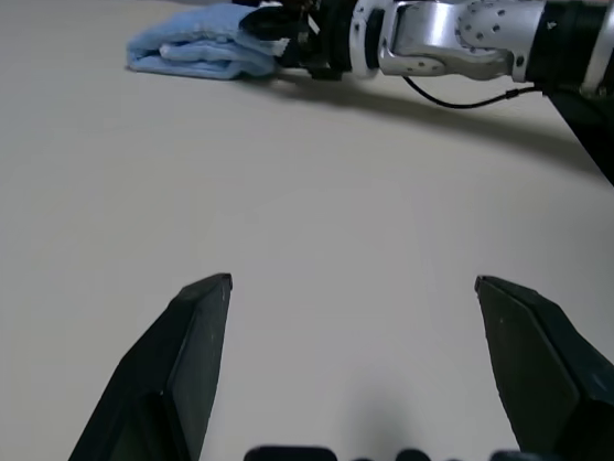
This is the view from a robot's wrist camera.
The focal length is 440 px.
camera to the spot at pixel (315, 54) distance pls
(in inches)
About 15.5 in from the camera.
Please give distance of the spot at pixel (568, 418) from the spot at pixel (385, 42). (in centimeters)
I'd say 35.3 cm.
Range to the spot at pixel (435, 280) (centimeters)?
The camera is 22.8 cm from the spot at pixel (435, 280).
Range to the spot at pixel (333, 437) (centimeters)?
Roughly 16.0 cm.
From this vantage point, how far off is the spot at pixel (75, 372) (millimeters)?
Somewhere near 170 mm.
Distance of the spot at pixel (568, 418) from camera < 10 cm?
yes
